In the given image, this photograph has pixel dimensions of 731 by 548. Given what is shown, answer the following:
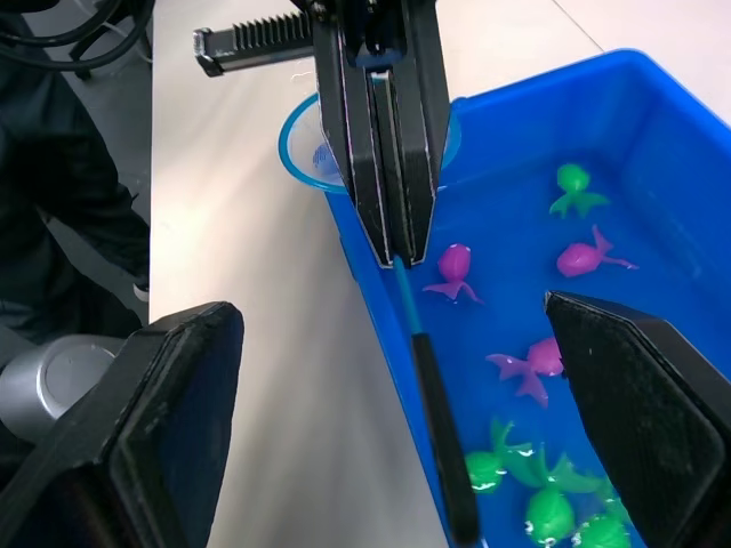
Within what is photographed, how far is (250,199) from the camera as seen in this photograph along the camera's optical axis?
35.7 cm

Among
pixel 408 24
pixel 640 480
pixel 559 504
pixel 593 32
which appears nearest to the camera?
pixel 640 480

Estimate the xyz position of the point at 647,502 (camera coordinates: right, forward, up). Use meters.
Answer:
(0.043, 0.067, -0.036)

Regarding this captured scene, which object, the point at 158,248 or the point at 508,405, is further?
the point at 158,248

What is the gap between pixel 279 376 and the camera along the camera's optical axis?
0.884ft

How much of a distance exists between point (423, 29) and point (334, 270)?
195 millimetres

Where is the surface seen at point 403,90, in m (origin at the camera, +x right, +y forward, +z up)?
(0.011, 0.120, 0.048)

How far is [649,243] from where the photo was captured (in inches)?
10.09

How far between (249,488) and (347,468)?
0.179 ft

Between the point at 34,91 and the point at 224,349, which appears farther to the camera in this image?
the point at 34,91

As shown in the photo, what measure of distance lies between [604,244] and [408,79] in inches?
7.60

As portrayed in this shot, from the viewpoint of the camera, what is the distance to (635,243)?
0.846 ft

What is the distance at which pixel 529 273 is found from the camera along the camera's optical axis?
25.7cm

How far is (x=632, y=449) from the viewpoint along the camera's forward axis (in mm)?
70

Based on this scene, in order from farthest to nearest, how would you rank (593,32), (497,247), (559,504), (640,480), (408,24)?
1. (593,32)
2. (497,247)
3. (559,504)
4. (408,24)
5. (640,480)

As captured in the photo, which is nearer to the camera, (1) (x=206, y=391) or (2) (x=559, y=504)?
(1) (x=206, y=391)

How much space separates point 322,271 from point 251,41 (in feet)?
0.583

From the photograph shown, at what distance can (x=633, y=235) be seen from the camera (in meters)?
0.261

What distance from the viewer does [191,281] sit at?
323 millimetres

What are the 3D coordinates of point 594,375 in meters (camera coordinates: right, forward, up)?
(0.042, 0.081, -0.019)

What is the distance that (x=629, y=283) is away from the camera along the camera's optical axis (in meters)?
0.246

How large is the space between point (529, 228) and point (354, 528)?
193 millimetres

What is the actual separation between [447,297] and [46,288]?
78.4cm
